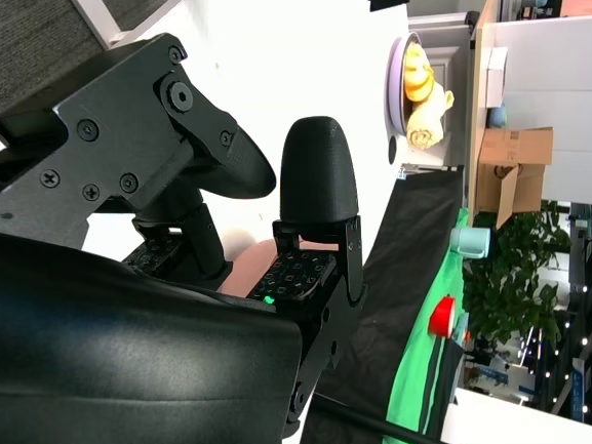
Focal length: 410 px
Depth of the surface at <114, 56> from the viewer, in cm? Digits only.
8.5
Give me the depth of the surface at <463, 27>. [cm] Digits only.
167.6
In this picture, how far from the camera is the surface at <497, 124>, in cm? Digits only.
204.4
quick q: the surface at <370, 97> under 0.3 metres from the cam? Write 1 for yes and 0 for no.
0
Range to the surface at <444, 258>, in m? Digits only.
1.007
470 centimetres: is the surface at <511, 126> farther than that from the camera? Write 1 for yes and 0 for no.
0
